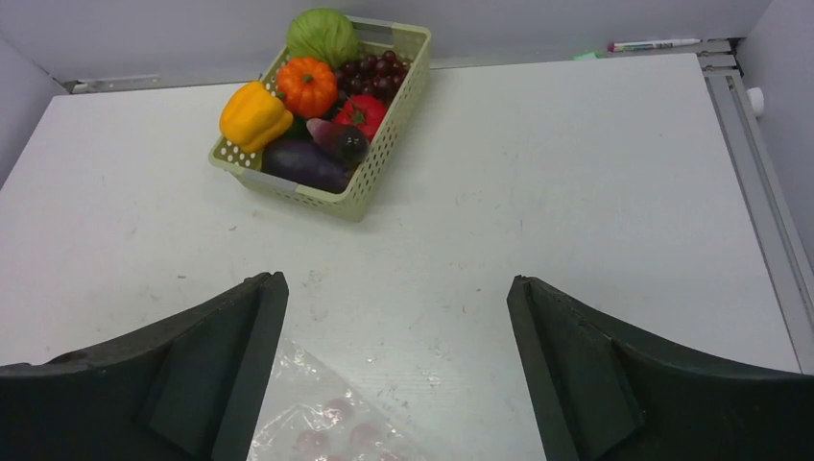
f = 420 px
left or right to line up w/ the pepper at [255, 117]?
left
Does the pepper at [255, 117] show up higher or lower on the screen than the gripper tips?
Higher
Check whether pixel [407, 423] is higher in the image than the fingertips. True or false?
False
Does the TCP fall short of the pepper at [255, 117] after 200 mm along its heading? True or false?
True
